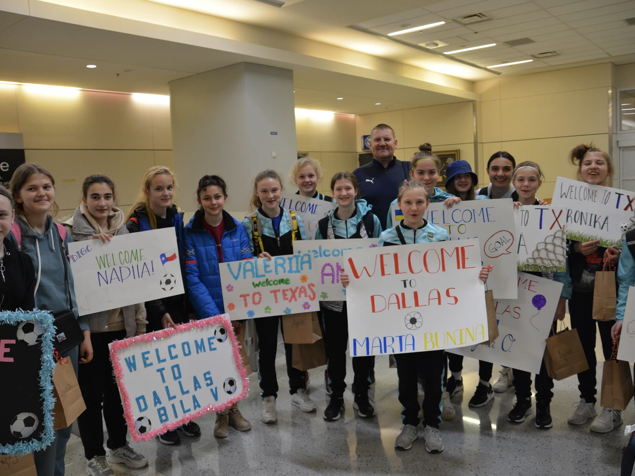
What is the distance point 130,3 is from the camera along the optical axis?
19.8 ft

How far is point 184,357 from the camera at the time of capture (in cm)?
278

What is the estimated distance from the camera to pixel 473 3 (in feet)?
21.9

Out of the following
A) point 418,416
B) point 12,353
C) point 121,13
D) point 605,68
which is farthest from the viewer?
point 605,68

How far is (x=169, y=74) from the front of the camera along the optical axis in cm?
763

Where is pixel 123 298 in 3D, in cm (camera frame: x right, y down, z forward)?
(-103, 32, 264)

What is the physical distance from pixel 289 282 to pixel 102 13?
4.20 metres

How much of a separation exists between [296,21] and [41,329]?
6.35m

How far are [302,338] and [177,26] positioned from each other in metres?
5.16

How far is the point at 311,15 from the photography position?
6.92m

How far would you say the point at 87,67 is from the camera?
22.6 feet

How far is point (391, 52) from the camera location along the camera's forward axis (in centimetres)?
943

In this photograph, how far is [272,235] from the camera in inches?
126

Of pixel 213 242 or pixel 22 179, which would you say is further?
pixel 213 242

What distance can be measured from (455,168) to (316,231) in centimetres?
105

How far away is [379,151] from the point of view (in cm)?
368

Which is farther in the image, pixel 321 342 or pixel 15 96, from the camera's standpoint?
pixel 15 96

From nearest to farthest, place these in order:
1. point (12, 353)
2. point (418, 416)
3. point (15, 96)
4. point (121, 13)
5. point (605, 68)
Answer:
point (12, 353) < point (418, 416) < point (121, 13) < point (15, 96) < point (605, 68)

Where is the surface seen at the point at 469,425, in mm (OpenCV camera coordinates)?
(951, 1169, 3072)

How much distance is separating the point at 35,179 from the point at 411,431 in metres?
2.36

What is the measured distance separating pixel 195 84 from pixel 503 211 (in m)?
6.27

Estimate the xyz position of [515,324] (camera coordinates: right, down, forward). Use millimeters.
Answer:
(1224, 532, 3032)

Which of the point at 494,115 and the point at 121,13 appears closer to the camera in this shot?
the point at 121,13
